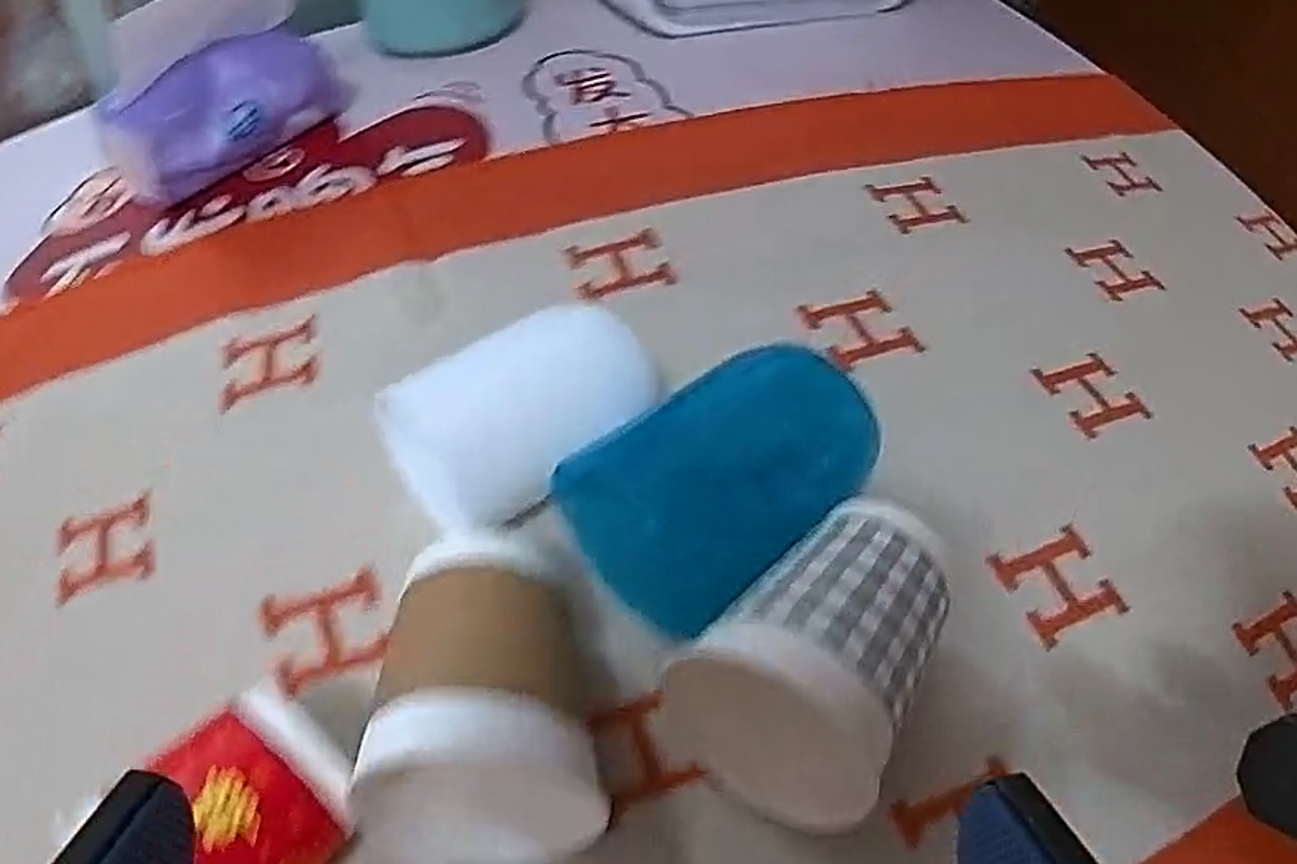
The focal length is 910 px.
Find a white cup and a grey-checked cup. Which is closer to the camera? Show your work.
White cup: pixel (510, 408), depth ≈ 30.6 cm
Grey-checked cup: pixel (822, 677), depth ≈ 22.7 cm
Depths: 22.7 < 30.6
Closer to the camera: grey-checked cup
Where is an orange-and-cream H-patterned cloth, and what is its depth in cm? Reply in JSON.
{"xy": [1086, 408], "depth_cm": 36.0}
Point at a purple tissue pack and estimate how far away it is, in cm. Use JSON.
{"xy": [217, 108], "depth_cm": 47.3}
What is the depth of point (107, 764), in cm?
29.2
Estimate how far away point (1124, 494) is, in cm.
33.3
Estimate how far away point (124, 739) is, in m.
0.297
